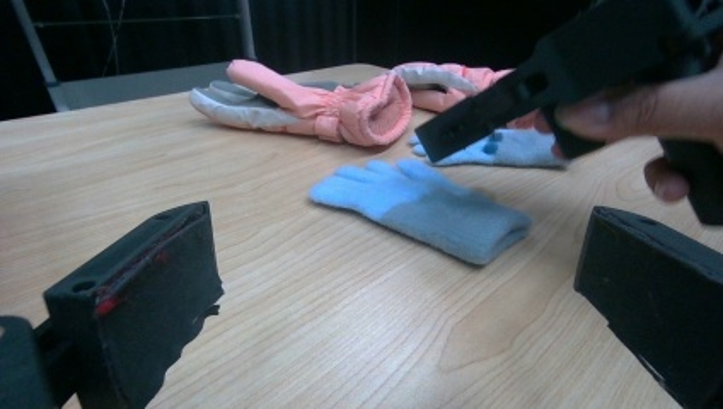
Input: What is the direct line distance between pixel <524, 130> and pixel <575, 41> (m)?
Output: Just about 0.189 m.
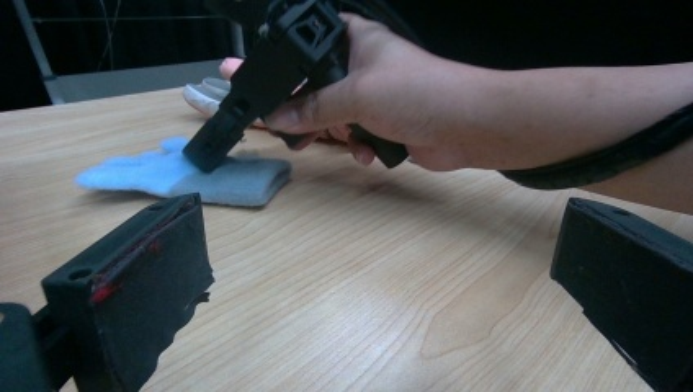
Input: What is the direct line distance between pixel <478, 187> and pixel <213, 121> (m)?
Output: Just about 0.195 m.
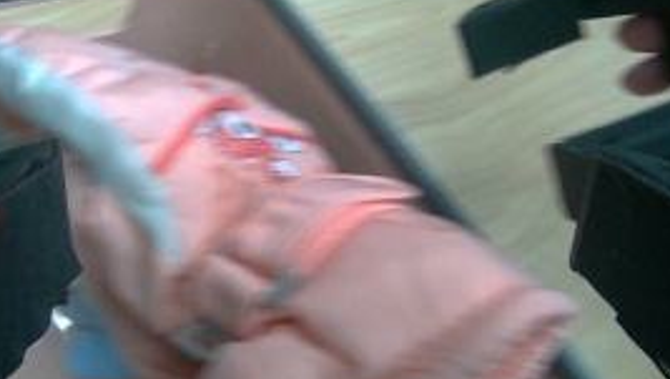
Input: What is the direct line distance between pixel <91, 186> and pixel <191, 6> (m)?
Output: Just about 0.138 m.
